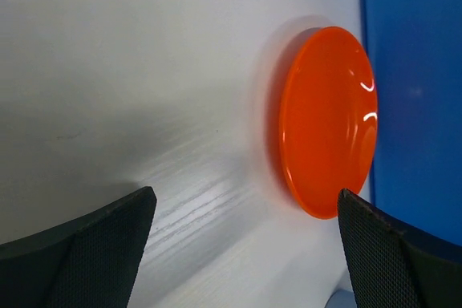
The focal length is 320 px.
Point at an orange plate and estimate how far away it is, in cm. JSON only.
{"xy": [329, 103], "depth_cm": 26.1}
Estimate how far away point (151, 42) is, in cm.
14.6
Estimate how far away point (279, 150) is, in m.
0.226
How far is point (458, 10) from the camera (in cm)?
23.6
